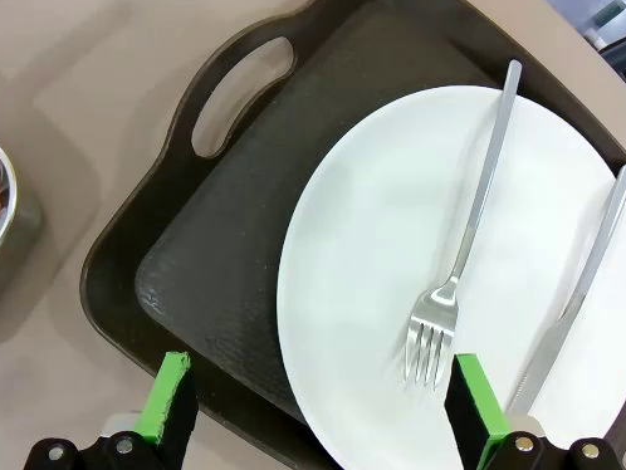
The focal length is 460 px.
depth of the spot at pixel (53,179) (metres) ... 0.228
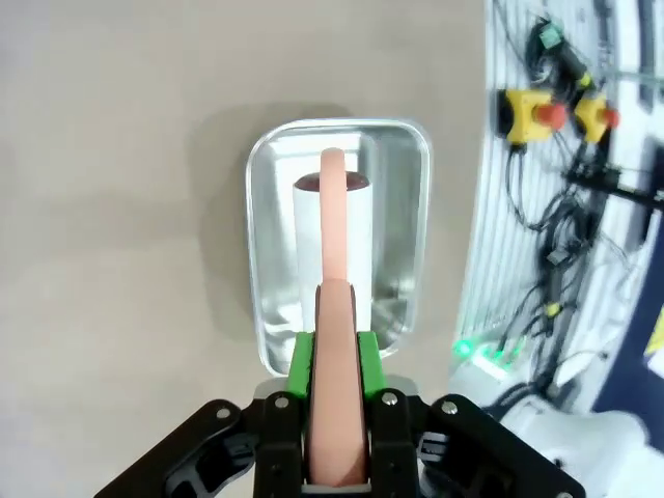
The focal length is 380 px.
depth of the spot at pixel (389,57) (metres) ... 0.268
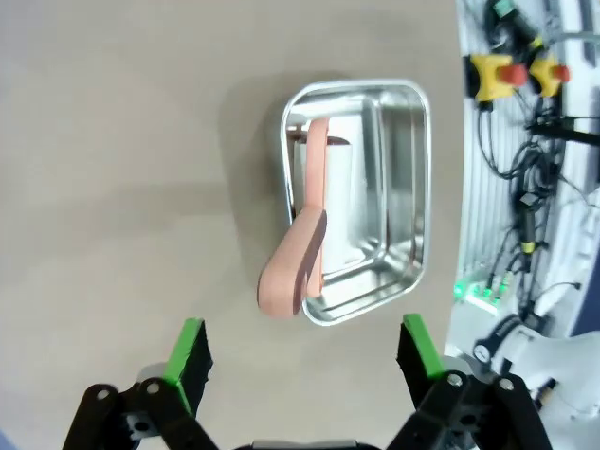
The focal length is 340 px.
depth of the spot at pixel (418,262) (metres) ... 0.299
